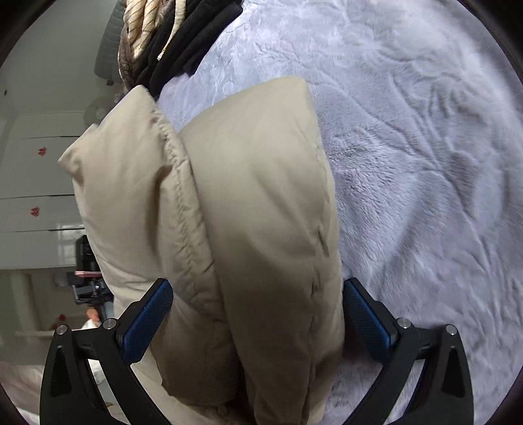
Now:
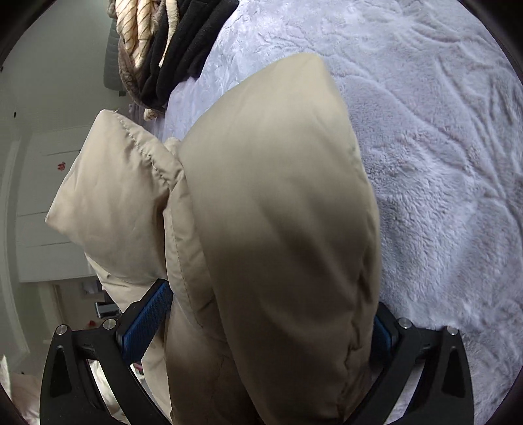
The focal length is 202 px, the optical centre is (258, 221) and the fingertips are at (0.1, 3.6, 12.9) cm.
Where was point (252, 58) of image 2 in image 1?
[248, 63]
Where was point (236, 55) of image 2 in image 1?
[233, 58]
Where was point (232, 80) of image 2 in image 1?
[227, 80]
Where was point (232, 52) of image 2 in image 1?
[230, 56]
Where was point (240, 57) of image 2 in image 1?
[237, 60]
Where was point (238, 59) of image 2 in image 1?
[234, 62]
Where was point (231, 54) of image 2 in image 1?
[229, 57]
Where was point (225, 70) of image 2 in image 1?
[221, 71]
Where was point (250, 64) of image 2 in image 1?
[245, 68]
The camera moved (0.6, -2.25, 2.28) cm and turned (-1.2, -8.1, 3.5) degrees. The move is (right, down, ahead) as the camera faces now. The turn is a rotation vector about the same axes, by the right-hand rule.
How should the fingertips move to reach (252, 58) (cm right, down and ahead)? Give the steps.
Same point in image 1: (248, 63)
Lens distortion: too large to triangulate
Depth by eye ≈ 12.5 cm
Right of the camera ≈ -0.5 cm
Down from the camera ≈ -13.5 cm
Offset = (right, down, depth) - fingertips = (-0.5, -13.5, 12.5) - (0.1, 3.6, 12.9) = (-0.6, -17.1, -0.4) cm
Is that point where the fingertips would close? no
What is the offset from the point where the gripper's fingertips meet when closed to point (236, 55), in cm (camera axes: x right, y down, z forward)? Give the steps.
Same point in image 1: (233, 58)
Lens distortion: too large to triangulate
Depth by eye ≈ 14.5 cm
Right of the camera ≈ -2.1 cm
Down from the camera ≈ -16.2 cm
Offset = (right, down, depth) - fingertips = (-2.1, -16.2, 14.5) - (0.1, 3.6, 12.9) = (-2.2, -19.8, 1.6) cm
Is that point where the fingertips would close? no
